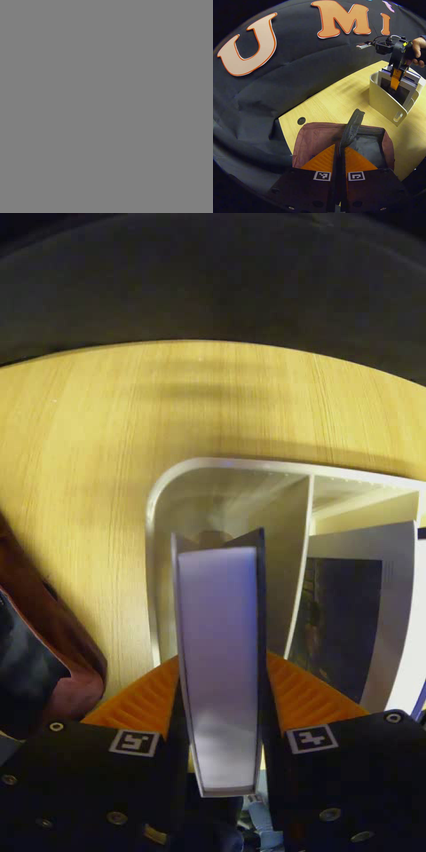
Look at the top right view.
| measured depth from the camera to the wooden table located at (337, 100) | 56.8 centimetres |
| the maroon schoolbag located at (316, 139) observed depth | 35.1 centimetres |
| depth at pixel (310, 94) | 62.6 centimetres |
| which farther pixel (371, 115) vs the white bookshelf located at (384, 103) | pixel (371, 115) |
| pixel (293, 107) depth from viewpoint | 63.7 centimetres |
